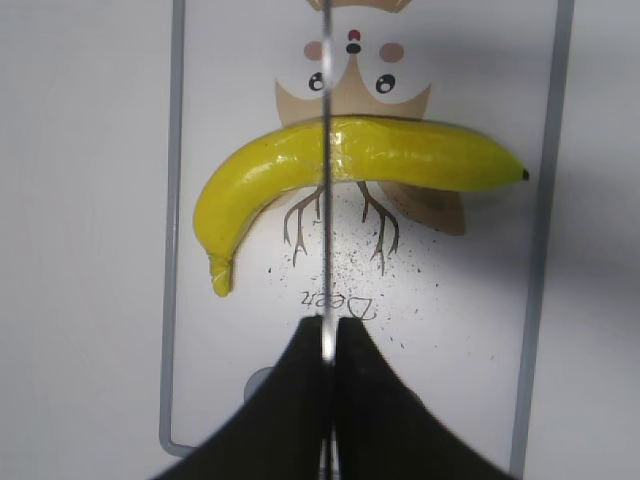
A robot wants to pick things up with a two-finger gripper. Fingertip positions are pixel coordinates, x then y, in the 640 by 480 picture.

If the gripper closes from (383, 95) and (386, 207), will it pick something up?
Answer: Yes

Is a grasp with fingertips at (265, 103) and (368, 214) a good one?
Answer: Yes

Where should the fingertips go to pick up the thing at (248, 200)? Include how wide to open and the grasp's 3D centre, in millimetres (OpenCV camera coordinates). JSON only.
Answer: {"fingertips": [[299, 96], [347, 211]], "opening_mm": 69, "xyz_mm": [0, -40, 276]}

